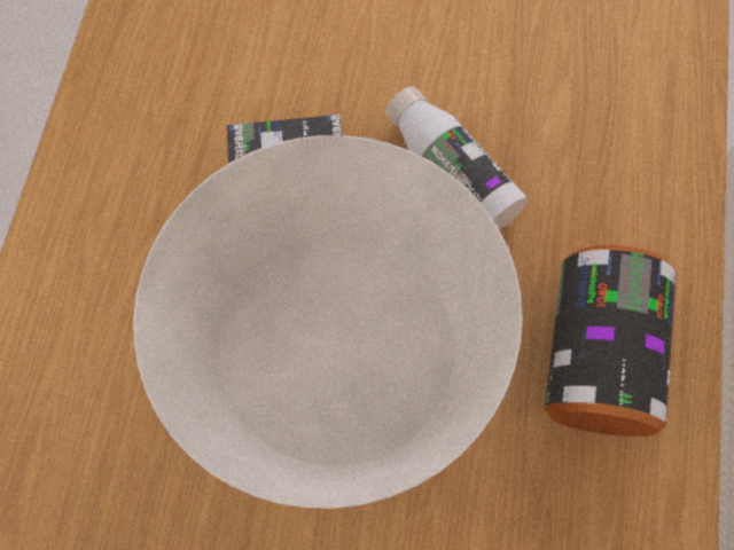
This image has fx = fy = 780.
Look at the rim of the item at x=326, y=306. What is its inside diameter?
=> 227 mm
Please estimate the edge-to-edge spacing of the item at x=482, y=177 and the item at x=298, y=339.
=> 38 mm
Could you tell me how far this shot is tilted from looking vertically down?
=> 20°
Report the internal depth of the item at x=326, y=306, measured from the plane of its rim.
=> 93 mm
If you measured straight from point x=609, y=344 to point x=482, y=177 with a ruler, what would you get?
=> 149 mm
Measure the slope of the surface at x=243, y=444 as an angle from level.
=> 71°
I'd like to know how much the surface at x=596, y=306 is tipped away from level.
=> 30°
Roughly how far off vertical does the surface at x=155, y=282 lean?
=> 18°
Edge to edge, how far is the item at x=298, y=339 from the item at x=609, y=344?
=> 45 mm
